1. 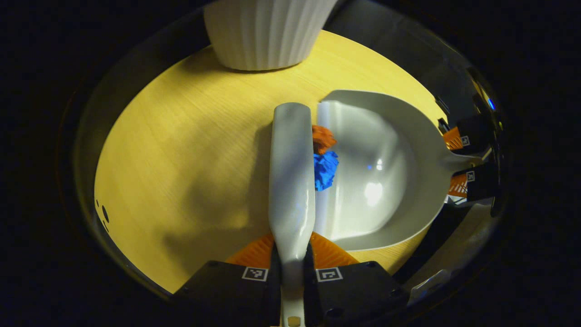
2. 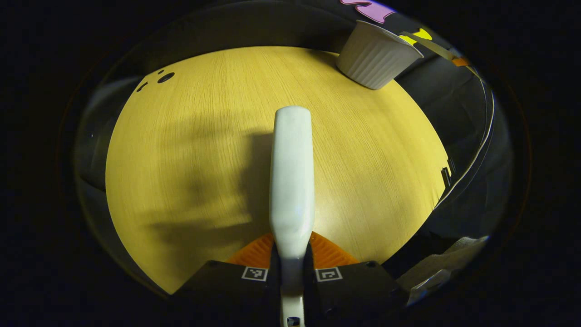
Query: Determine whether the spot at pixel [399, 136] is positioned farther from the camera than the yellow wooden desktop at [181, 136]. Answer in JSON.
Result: {"result": true}
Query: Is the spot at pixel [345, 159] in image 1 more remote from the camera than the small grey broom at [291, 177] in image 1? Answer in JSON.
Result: {"result": true}
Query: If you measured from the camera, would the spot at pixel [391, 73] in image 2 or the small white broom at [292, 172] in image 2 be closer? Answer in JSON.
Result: {"result": "small white broom at [292, 172] in image 2"}
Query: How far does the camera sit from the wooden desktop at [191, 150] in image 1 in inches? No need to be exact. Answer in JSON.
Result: {"result_in": 6}
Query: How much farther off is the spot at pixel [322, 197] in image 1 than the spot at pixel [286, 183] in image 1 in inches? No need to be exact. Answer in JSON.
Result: {"result_in": 2}
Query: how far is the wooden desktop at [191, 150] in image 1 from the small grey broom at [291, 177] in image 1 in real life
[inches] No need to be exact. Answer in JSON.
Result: {"result_in": 6}
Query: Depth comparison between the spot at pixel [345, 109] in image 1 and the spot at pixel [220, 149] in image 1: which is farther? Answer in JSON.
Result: {"result": "spot at pixel [345, 109] in image 1"}
